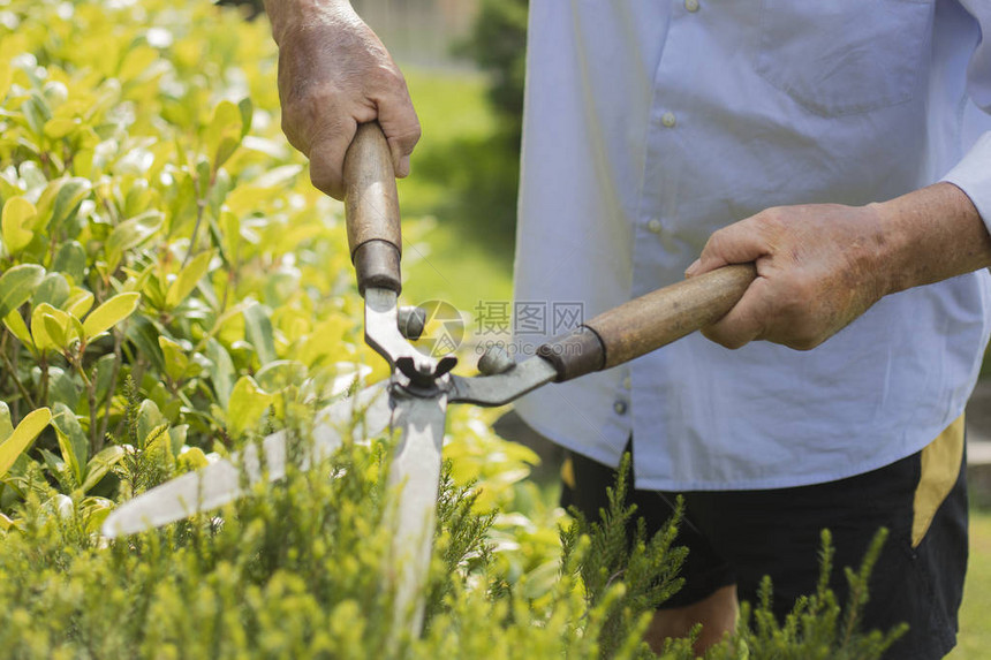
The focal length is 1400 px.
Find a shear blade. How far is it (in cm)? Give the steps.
Position in the image: (248, 467)
Opposite edges: (103, 531), (388, 402)
Span in the image = √((388 - 103)² + (531 - 402)²) = 313 px
True span ≈ 18.2 cm
Depth = focal length · true span / span in the image = 1400 · 18.2 / 313 = 81.4 cm
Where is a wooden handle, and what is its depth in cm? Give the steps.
Position in the image: (649, 321)
Opposite edges: (552, 363), (755, 275)
Span in the image = √((755 - 552)² + (363 - 275)²) = 221 px
True span ≈ 15.1 cm
Depth = focal length · true span / span in the image = 1400 · 15.1 / 221 = 95.7 cm
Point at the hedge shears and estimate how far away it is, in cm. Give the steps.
Position in the image: (425, 380)
Opposite edges: (107, 532), (753, 265)
Span in the image = √((753 - 107)² + (532 - 265)²) = 699 px
True span ≈ 45.9 cm
Depth = focal length · true span / span in the image = 1400 · 45.9 / 699 = 91.9 cm
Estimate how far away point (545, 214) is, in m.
1.325
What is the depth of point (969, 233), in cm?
101.4
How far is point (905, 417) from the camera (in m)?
1.200
